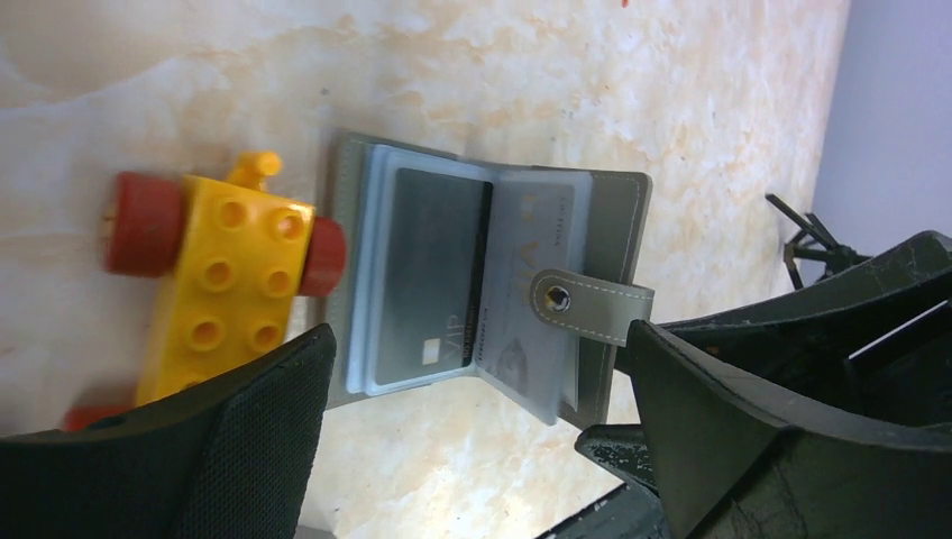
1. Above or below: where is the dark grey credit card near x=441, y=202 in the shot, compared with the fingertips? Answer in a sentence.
In the shot, the dark grey credit card near x=441, y=202 is above the fingertips.
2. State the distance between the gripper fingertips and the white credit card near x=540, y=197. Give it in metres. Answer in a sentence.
The gap from the gripper tips to the white credit card near x=540, y=197 is around 0.07 m.
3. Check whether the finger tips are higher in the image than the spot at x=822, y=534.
Yes.
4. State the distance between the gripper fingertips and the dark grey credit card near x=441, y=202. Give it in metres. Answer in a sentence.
The gap from the gripper tips to the dark grey credit card near x=441, y=202 is around 0.07 m.
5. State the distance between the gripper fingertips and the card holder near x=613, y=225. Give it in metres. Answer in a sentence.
The gap from the gripper tips to the card holder near x=613, y=225 is around 0.06 m.
